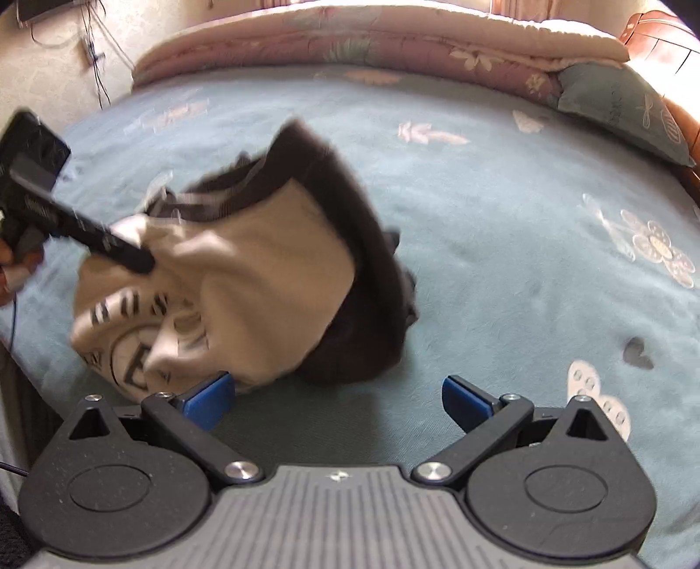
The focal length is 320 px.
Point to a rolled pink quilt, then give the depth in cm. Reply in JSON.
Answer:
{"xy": [372, 39], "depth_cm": 71.1}

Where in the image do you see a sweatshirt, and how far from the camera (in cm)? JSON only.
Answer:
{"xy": [244, 279], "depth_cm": 15.2}

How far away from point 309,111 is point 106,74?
1.776 meters

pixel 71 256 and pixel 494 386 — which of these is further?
pixel 71 256

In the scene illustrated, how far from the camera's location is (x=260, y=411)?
20.0 cm

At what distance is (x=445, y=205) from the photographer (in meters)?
0.327

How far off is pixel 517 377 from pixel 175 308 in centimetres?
22.9

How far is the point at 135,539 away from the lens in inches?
1.33

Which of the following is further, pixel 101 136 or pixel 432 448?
pixel 101 136

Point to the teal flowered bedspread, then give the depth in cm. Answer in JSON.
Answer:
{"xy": [502, 245], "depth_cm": 28.7}

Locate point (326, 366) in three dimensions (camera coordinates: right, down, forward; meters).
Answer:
(-0.008, 0.039, 0.190)

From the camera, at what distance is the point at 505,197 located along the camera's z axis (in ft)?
1.112

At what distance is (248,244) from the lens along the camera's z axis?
152 millimetres

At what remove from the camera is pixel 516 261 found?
10.79 inches

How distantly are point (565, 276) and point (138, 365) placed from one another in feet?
1.172

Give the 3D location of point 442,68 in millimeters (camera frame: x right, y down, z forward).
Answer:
(284, -640, 694)

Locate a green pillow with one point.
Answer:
[621,104]

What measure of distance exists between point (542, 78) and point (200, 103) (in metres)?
0.894

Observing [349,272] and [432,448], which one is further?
[432,448]

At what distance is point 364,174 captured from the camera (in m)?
0.369

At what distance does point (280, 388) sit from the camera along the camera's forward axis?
210 millimetres
